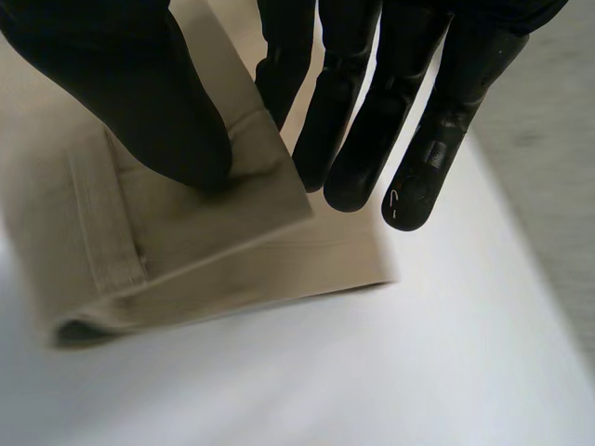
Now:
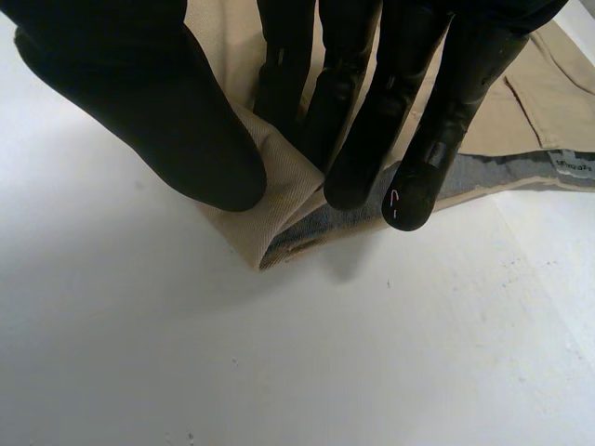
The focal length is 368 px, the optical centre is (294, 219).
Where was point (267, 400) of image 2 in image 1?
out of view
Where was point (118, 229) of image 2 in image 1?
out of view
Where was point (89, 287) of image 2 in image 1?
out of view
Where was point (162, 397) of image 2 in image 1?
out of view
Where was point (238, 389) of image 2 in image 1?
out of view
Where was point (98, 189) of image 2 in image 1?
out of view
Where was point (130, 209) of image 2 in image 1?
out of view
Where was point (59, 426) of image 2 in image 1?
out of view
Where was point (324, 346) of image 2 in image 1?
out of view
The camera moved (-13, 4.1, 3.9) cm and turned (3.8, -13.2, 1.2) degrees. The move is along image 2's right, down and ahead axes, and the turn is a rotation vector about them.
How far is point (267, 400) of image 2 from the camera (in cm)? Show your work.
Match in image 1: out of view, so can't triangulate
Depth ≈ 11.6 cm
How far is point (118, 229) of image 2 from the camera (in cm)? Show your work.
Match in image 1: out of view, so can't triangulate
Depth ≈ 12.3 cm
